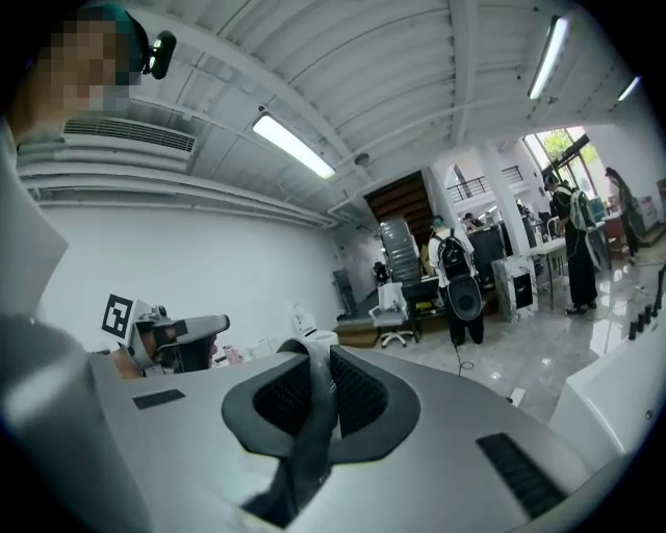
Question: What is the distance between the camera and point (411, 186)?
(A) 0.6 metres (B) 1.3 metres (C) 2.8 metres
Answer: C

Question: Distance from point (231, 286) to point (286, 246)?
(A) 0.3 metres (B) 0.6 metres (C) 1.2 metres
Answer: C

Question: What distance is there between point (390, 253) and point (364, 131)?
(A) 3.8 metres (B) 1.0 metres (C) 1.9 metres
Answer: C

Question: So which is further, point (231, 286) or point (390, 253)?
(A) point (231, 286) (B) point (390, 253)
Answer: B

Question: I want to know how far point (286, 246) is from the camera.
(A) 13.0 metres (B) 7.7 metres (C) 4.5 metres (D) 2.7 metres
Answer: D

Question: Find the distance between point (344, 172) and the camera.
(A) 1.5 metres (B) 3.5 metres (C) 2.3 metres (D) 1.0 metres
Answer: C

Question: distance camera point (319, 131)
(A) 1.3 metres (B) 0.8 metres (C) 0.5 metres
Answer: A

